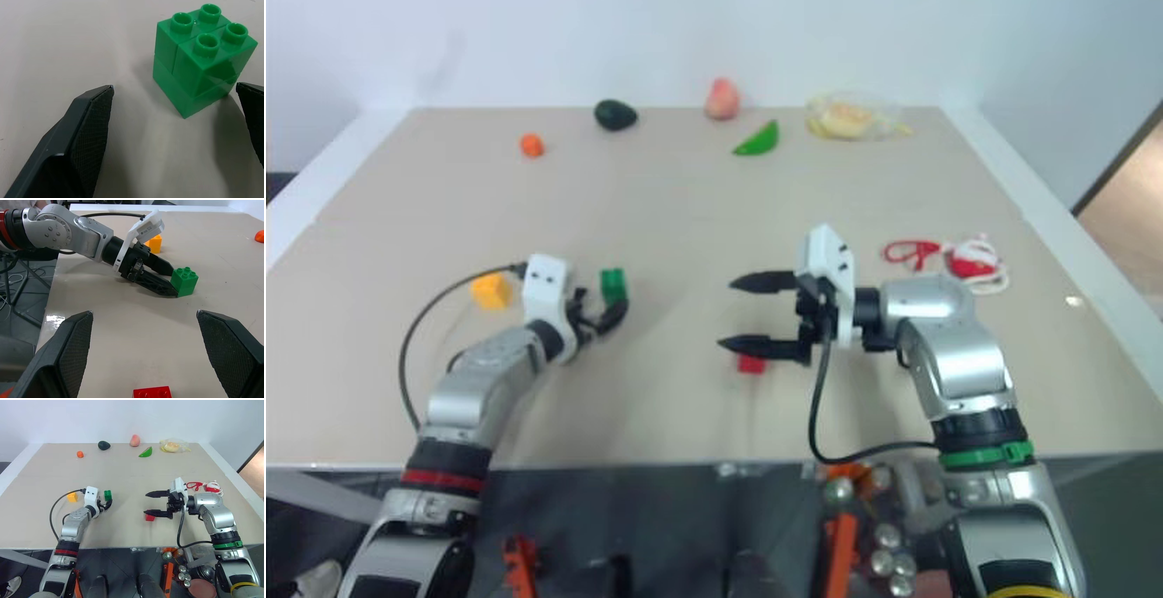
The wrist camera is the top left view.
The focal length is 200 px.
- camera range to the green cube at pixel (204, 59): 7 cm
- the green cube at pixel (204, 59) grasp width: 5 cm
